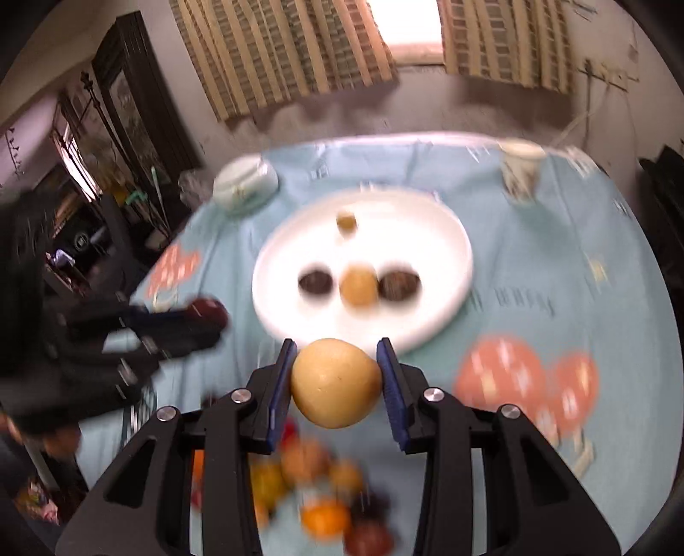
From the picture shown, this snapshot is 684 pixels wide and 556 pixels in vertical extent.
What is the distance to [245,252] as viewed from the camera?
39.7 centimetres

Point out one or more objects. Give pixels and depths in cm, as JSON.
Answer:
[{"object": "pale yellow round fruit", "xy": [336, 383], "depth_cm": 8.9}, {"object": "plate", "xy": [453, 266], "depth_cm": 26.2}]

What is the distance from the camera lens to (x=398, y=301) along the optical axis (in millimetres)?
252

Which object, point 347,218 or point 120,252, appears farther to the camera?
point 120,252

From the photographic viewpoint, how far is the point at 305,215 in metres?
0.373

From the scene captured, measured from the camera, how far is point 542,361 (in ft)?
0.592

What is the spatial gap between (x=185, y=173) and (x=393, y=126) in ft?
3.134

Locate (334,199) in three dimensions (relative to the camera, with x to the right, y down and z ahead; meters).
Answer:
(-0.006, -0.119, 0.377)

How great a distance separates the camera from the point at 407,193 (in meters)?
0.340

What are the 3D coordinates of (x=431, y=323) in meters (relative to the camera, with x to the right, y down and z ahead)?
(0.079, 0.037, 0.214)

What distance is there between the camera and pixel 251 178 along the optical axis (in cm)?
44.2

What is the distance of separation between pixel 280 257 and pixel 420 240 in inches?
7.24

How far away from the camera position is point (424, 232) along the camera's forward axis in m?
0.315

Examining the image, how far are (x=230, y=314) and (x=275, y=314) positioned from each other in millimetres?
84

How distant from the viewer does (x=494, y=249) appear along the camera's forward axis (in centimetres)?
27.8

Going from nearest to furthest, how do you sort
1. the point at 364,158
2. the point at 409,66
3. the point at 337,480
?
the point at 337,480 → the point at 364,158 → the point at 409,66

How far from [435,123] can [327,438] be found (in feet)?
3.469

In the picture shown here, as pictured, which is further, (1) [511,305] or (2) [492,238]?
(2) [492,238]
